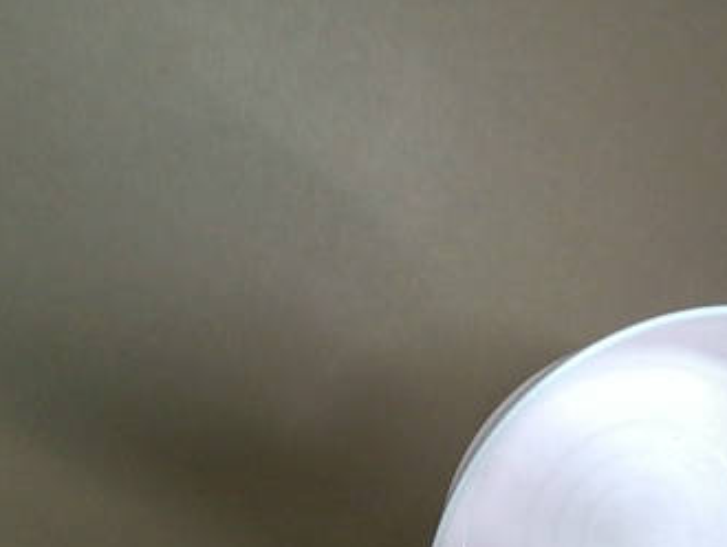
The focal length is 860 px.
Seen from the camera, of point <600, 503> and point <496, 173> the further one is point <496, 173>.
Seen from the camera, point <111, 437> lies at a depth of 28.5 centimeters.
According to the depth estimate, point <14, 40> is 27.8 centimeters from the camera.
